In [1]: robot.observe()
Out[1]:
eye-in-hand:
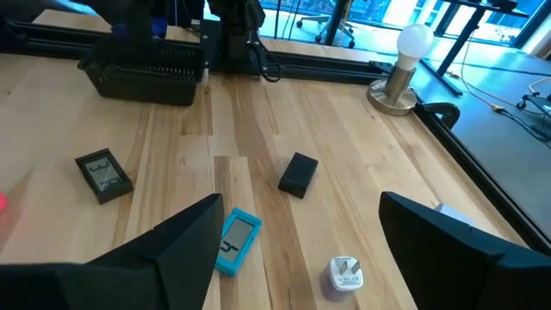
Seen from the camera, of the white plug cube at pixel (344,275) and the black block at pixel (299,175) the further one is the black block.
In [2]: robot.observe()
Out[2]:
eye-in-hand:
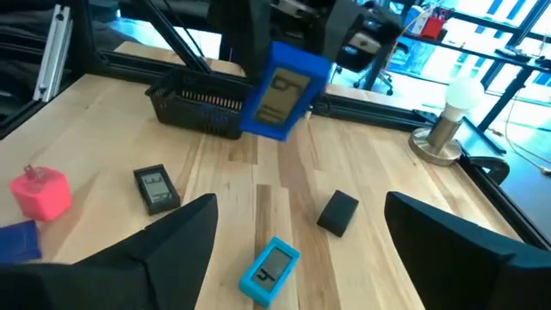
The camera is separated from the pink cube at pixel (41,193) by twenty-five centimetres.
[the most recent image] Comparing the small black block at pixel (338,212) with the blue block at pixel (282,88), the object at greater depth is the small black block.
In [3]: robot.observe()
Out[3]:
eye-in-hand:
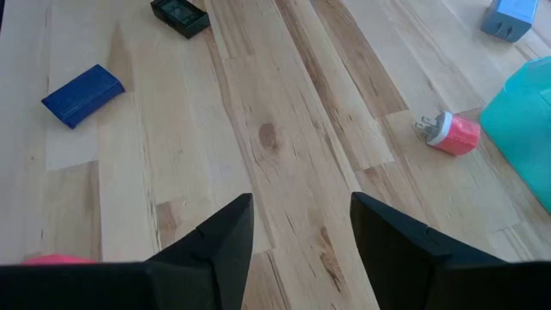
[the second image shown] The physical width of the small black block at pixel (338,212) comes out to three centimetres.
